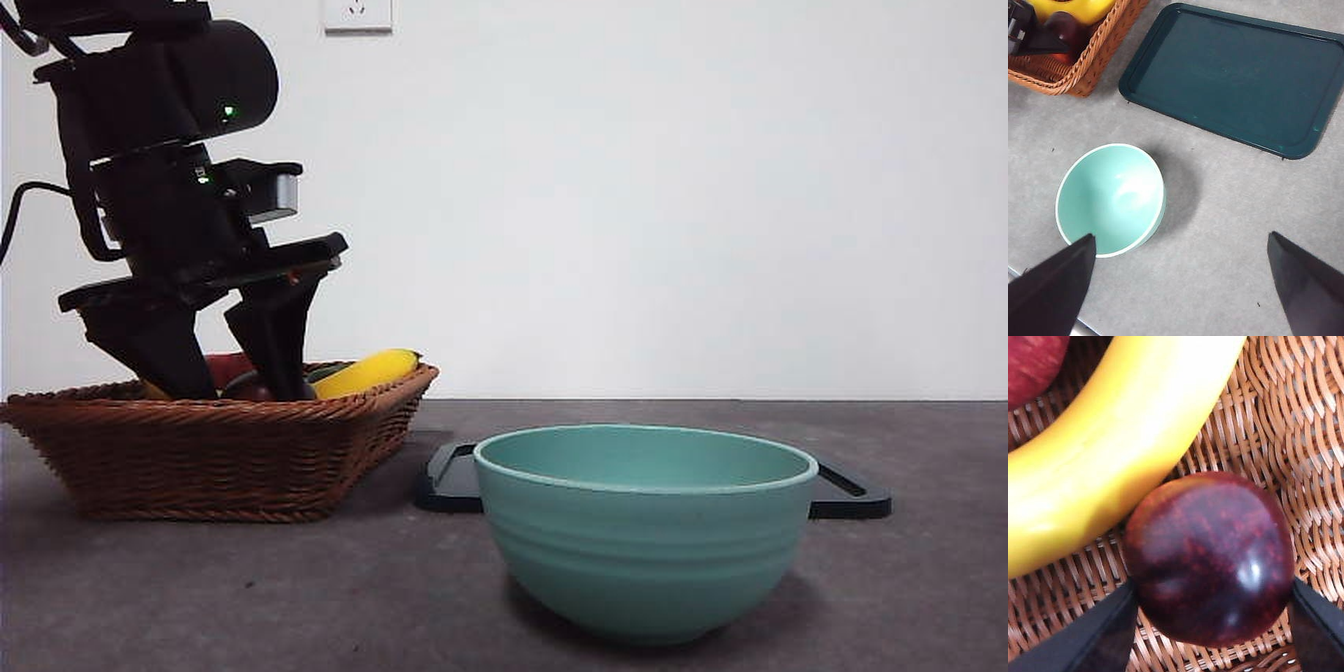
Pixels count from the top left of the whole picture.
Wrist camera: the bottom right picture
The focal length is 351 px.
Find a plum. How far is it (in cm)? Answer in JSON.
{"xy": [1208, 557], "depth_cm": 10.0}
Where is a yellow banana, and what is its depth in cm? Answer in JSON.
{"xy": [1100, 464], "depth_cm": 11.4}
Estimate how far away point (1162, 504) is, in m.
0.109
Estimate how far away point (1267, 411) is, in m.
0.162
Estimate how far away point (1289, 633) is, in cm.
16.6
